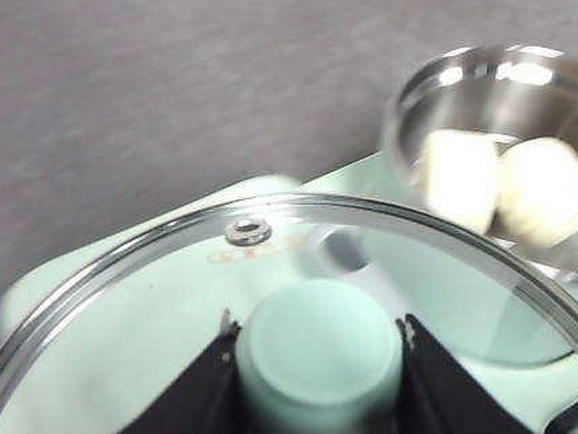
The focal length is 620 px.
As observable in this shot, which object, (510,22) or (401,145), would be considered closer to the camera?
(401,145)

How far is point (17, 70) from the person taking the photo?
0.520 meters

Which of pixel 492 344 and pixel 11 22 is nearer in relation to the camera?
pixel 492 344

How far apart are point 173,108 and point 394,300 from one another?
303mm

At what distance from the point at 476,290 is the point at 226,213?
0.156 metres

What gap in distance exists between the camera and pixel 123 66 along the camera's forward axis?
0.531m

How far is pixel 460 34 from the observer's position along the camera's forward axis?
0.590 m

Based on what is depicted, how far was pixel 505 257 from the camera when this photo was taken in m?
0.167

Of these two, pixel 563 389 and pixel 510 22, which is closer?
pixel 563 389

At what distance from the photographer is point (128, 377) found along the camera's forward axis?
0.716 ft

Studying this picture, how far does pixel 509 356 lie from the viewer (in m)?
0.319

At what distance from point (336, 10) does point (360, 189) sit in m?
0.273

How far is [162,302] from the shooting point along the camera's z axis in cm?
20.6

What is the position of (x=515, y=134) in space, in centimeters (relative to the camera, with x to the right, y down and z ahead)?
(14.0, -5.1, 37.4)

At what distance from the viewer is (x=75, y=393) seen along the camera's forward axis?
8.80 inches

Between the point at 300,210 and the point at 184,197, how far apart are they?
291mm

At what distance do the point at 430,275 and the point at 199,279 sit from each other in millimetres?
118

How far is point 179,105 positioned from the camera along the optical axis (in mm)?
508

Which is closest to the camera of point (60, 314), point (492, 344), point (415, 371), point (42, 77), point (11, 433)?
point (415, 371)

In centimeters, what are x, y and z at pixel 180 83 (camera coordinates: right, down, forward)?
(-9.1, -11.2, 52.3)

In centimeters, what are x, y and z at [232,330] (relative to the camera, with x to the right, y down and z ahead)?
(-1.1, 2.3, 12.7)

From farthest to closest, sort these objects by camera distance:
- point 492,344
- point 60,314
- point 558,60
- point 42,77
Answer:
1. point 42,77
2. point 558,60
3. point 492,344
4. point 60,314

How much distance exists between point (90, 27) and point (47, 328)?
46.1cm
